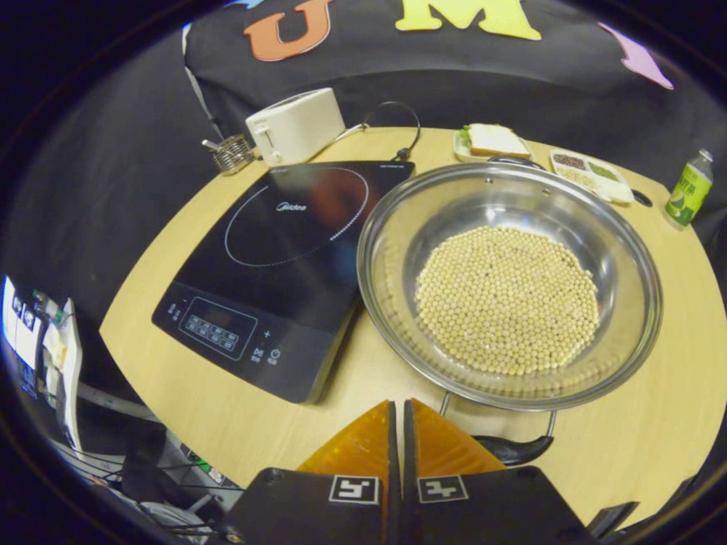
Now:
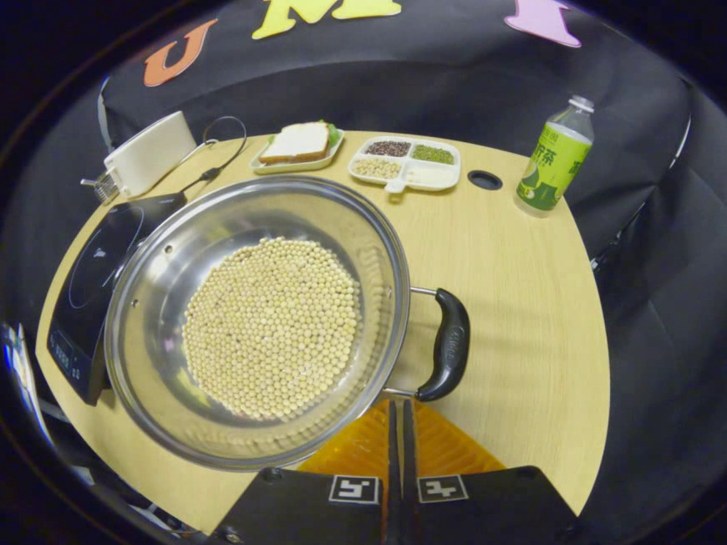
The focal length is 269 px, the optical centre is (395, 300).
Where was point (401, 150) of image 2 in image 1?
[580, 164]
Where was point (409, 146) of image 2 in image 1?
[583, 162]
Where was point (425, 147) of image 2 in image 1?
[593, 165]
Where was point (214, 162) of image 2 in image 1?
[392, 145]
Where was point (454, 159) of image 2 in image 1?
[618, 178]
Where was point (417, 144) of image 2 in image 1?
[586, 161]
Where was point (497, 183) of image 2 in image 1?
[648, 201]
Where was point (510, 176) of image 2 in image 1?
[651, 196]
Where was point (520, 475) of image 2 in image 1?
on the gripper
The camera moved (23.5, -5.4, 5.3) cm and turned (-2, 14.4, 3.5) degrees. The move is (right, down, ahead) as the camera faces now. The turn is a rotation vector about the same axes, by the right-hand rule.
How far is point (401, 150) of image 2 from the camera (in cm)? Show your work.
Same point in image 1: (580, 164)
Lens distortion: too large to triangulate
Estimated depth ≈ 38.5 cm
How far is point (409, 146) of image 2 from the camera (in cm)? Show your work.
Same point in image 1: (583, 162)
Lens distortion: too large to triangulate
Estimated depth ≈ 39.3 cm
